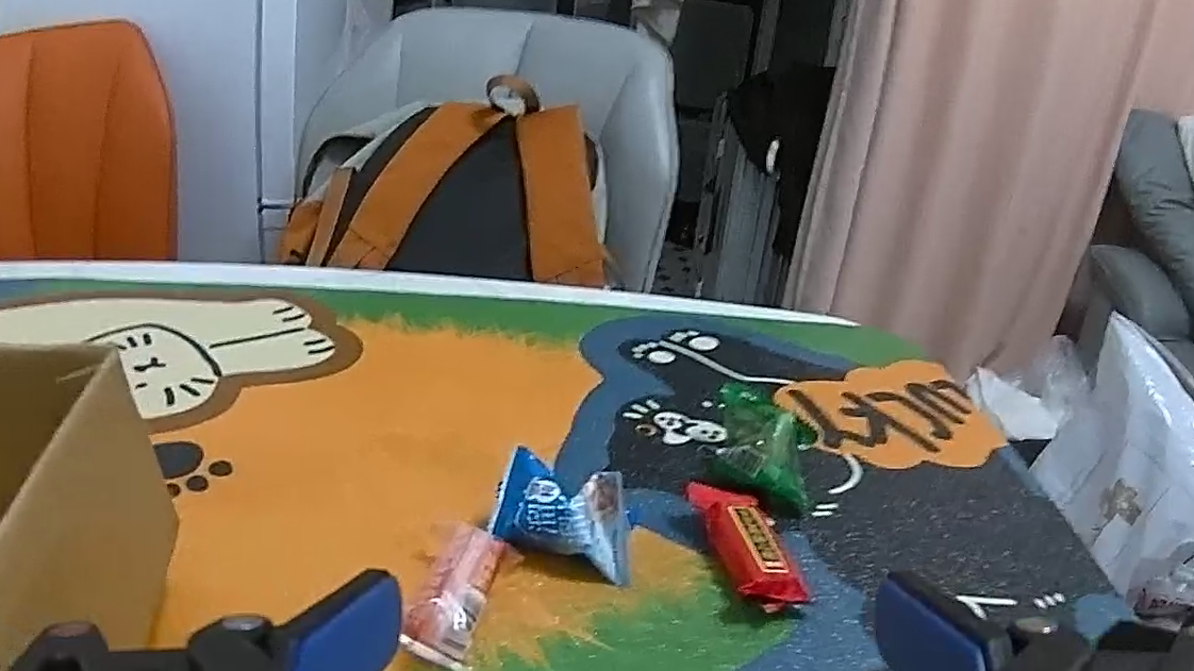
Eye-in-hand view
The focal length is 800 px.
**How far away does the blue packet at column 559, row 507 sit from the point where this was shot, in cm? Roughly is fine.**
about 30 cm

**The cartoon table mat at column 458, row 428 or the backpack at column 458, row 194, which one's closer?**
the cartoon table mat

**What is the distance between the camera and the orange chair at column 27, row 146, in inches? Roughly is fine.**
about 32 in

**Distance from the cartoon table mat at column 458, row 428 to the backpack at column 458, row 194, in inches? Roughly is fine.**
about 18 in

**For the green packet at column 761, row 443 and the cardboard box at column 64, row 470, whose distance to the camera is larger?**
the green packet

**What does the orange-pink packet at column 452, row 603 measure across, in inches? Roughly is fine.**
about 1 in

